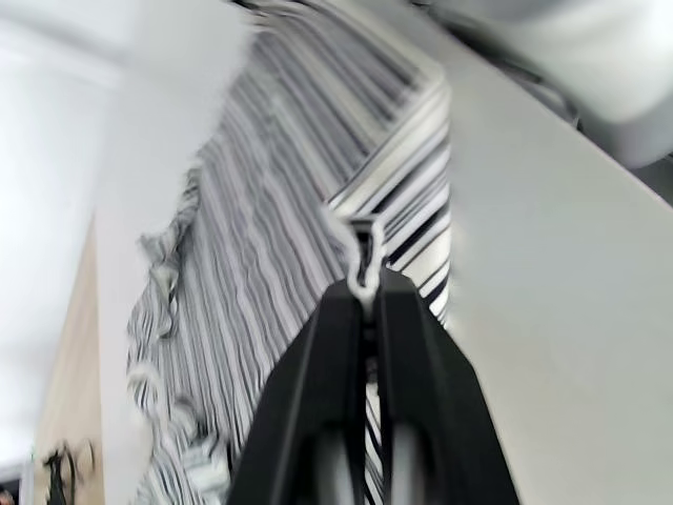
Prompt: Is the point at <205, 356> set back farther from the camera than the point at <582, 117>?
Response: Yes.

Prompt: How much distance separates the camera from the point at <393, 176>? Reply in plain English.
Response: The camera is 0.133 m from the point at <393, 176>.

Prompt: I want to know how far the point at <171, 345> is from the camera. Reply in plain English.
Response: Depth: 0.269 m.

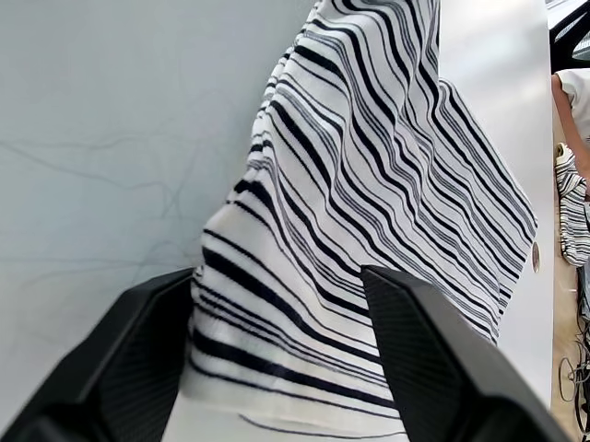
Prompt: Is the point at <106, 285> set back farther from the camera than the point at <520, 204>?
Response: No.

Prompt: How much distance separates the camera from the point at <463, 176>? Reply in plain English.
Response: The camera is 0.204 m from the point at <463, 176>.

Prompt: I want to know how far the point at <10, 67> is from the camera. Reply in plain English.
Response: Depth: 0.073 m.

